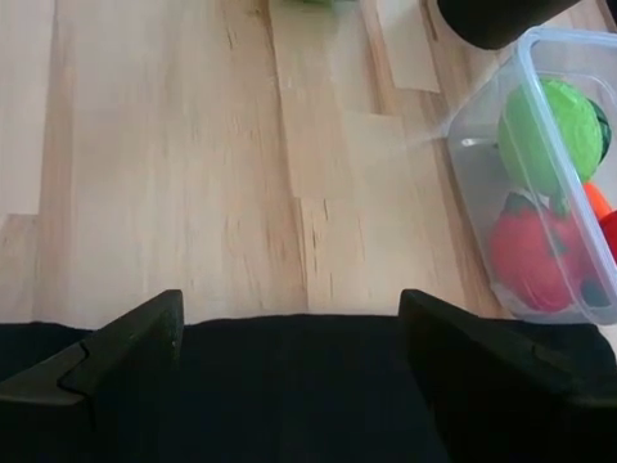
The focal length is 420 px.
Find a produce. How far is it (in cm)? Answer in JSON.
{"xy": [528, 252], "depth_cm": 23.6}
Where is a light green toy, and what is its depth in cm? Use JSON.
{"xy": [521, 139], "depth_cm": 23.0}
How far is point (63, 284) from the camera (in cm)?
20.1
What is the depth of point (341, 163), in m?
0.272
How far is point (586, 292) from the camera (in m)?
0.207
